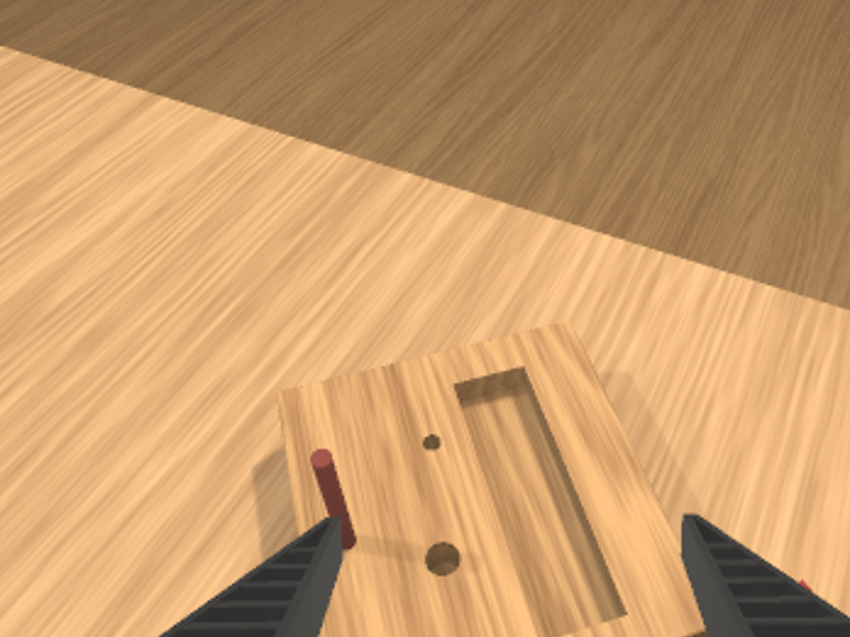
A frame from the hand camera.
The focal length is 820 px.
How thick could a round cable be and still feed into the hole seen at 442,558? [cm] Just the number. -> 1.0
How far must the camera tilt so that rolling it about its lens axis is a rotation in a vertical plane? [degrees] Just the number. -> 49
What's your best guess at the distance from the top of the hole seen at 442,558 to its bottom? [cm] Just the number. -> 1.4
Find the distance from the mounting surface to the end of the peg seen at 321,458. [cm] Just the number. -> 4.4
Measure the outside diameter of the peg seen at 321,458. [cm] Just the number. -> 0.5
